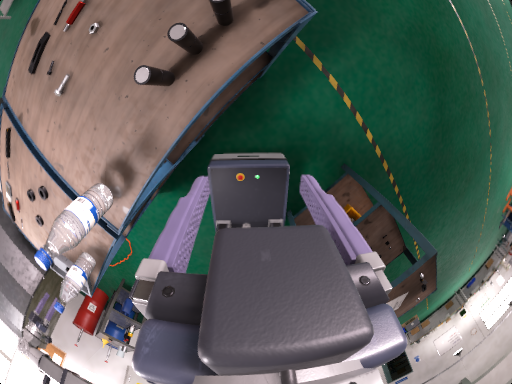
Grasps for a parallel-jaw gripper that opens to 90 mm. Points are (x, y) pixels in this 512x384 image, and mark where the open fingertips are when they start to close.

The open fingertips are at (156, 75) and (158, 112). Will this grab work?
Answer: No

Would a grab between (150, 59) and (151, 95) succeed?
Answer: Yes

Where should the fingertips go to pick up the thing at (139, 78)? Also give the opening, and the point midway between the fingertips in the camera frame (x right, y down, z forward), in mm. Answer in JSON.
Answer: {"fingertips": [[149, 92], [157, 60]], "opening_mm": 47, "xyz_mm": [-135, -152, 196]}

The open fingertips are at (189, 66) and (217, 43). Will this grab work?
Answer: No

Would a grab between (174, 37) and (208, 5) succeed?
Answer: No

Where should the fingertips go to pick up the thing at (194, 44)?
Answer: [[172, 51], [198, 26]]

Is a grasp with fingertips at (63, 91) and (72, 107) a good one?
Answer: No

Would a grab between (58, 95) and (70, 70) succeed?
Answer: Yes

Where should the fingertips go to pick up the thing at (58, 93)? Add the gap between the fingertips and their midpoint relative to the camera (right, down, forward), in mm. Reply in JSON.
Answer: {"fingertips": [[58, 101], [71, 70]], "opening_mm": 75, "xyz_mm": [-389, -215, 205]}

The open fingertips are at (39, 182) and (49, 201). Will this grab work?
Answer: Yes

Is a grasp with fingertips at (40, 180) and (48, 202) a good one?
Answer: Yes

